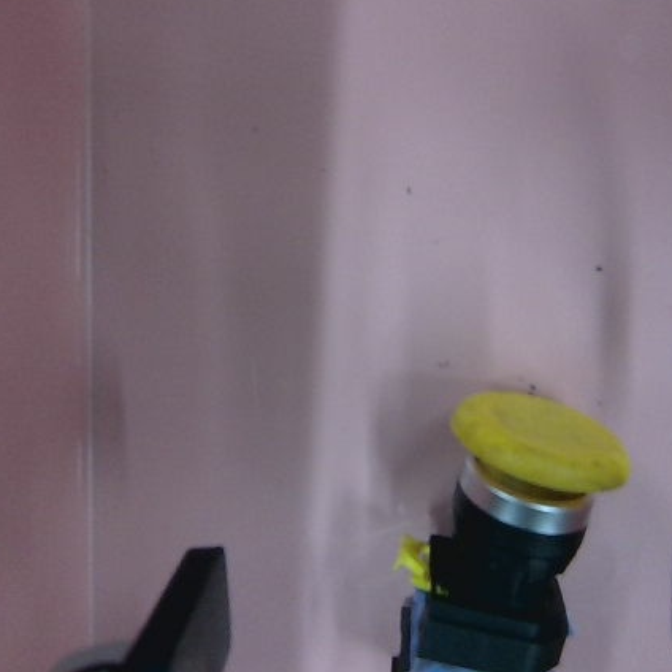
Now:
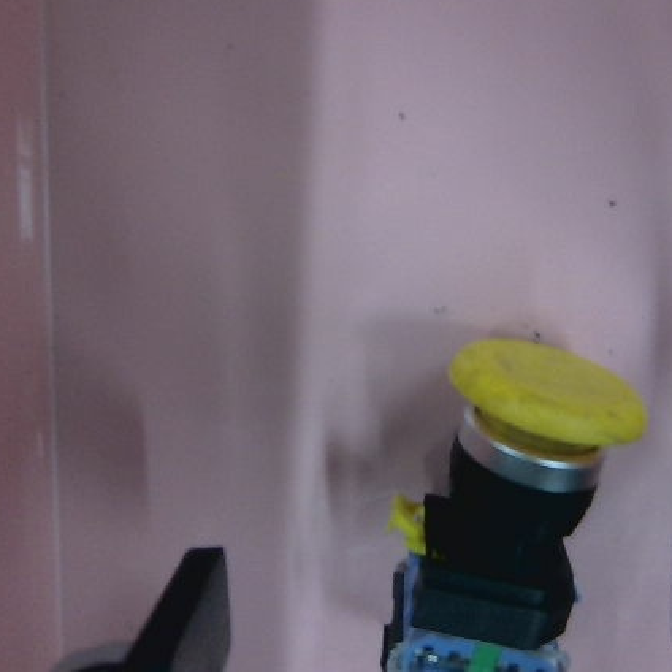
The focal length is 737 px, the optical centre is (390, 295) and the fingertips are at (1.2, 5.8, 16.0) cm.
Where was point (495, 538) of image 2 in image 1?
[493, 575]
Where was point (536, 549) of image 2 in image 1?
[531, 586]
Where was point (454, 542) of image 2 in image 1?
[456, 579]
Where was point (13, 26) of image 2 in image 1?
[62, 111]
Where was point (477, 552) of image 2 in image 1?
[478, 588]
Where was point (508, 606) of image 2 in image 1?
[506, 639]
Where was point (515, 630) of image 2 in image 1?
[513, 661]
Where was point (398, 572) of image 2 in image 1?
[405, 607]
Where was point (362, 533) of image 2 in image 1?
[372, 569]
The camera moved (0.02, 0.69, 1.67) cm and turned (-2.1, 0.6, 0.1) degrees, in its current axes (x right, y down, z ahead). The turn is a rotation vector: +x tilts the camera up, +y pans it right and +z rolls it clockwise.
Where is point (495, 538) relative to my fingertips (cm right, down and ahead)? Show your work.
Same point in image 1: (493, 575)
Lens distortion: small, but the parallax is too slight for a reliable depth
Depth ≈ 14.3 cm
Right of the camera = (x − centre x) × depth / focal length = (495 − 390) × 14.3 / 737 = 2.0 cm
Down from the camera = (y − centre y) × depth / focal length = (538 − 295) × 14.3 / 737 = 4.7 cm
Offset = (right, down, depth) − fingertips = (2.0, 4.7, 14.3) − (1.2, 5.8, 16.0) = (0.8, -1.1, -1.7) cm
Is that point where the fingertips would close? maybe
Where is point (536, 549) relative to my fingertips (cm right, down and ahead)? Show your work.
Same point in image 1: (531, 586)
Lens distortion: small
Without the rotation = (531, 586) rotated by (2.1, -0.6, -0.1) degrees = (522, 554)
Disparity in x = 522 − 536 = -14 px
Pixels from centre = 522 − 390 = 132 px
Depth = (focal length × move right − pixels from centre × move ahead) / disparity = (737 × 0.02 − 132 × 1.67) / (-14) = (14.74 − 220.44) / (-14) = -205.7 / (-14) = 14.7 cm
Right of the camera = (x − centre x) × depth / focal length = (536 − 390) × 14.7 / 737 = 2.9 cm
Down from the camera = (y − centre y) × depth / focal length = (549 − 295) × 14.7 / 737 = 5.1 cm
Offset = (right, down, depth) − fingertips = (2.9, 5.1, 14.7) − (1.2, 5.8, 16.0) = (1.7, -0.7, -1.3) cm
Is that point where the fingertips would close? yes
